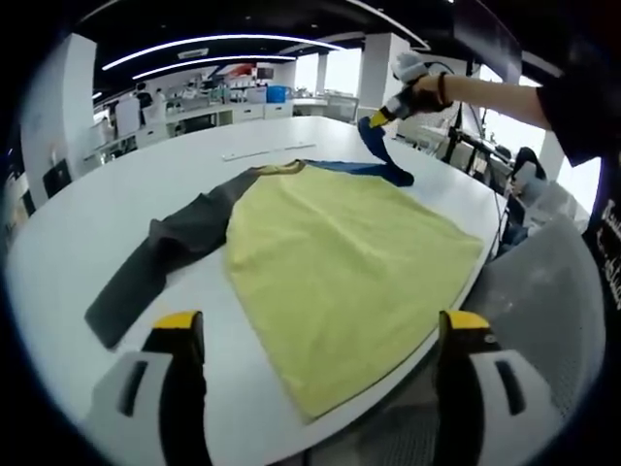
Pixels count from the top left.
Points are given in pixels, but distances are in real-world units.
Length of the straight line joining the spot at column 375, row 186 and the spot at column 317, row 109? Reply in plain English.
The spot at column 375, row 186 and the spot at column 317, row 109 are 3169 mm apart.
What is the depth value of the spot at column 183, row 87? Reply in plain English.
From the lens, the spot at column 183, row 87 is about 3905 mm away.
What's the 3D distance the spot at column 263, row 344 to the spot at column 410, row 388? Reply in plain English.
The spot at column 263, row 344 and the spot at column 410, row 388 sit about 140 mm from each other.
